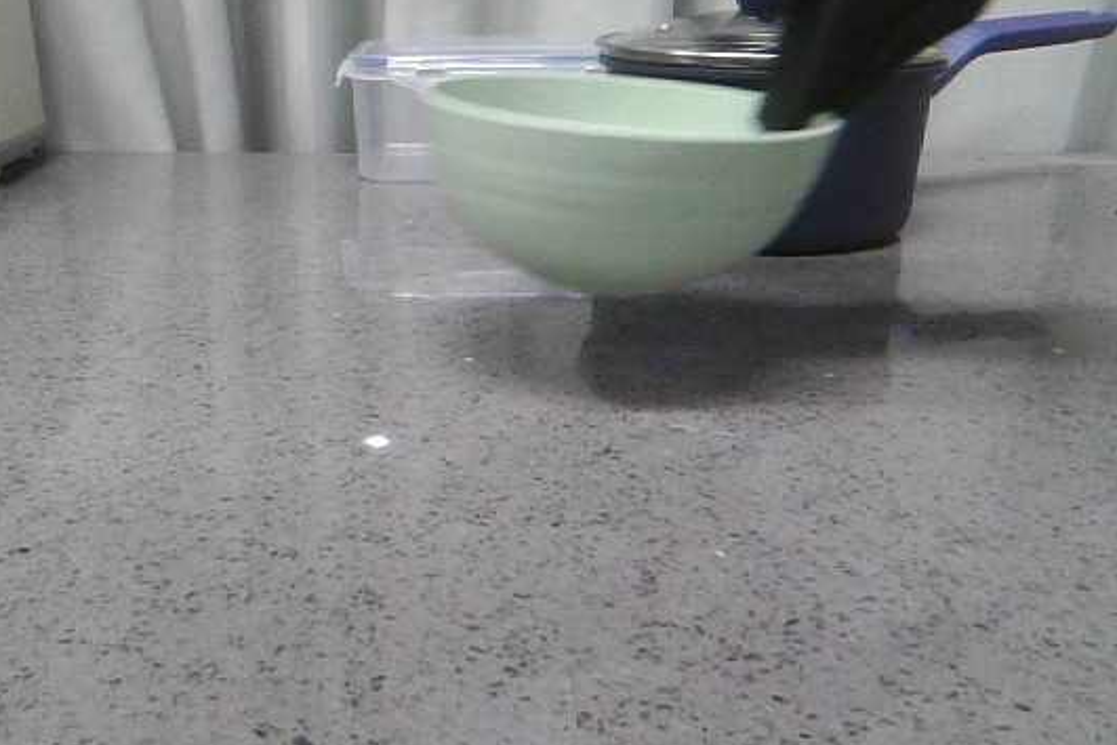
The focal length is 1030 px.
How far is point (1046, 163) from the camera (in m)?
0.749
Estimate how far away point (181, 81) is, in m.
0.800
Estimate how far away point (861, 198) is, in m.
0.489
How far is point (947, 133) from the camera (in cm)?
78.1
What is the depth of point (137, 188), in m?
0.755
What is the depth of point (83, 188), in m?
0.758
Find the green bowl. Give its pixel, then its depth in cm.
(648, 186), 28.4 cm
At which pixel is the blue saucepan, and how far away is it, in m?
(874, 190), 0.491 m
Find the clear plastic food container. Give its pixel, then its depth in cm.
(383, 76), 61.6 cm
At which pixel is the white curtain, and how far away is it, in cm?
(160, 36), 78.8 cm
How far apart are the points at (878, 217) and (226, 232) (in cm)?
47.0
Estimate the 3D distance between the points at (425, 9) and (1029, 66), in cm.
43.7
